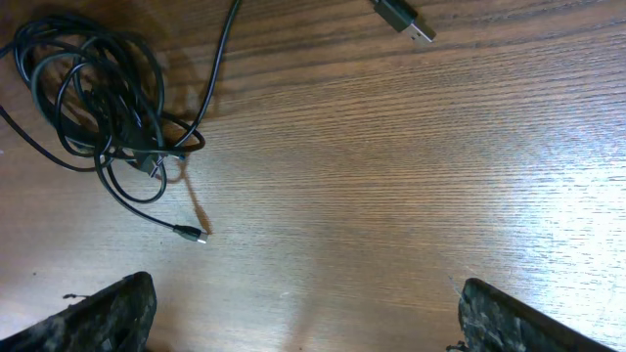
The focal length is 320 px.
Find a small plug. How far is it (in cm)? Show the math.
Location: (192, 234)
Edges: (173, 228), (208, 238)
Span in the image = √((208 - 173)² + (238 - 228)²) = 36 px
Actual span ≈ 3.2 cm
Distance = focal length × actual span / span in the image = 320 × 3.2 / 36 = 28.4 cm
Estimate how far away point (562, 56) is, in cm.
14.0
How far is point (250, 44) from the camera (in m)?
0.181
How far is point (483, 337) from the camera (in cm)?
8.2
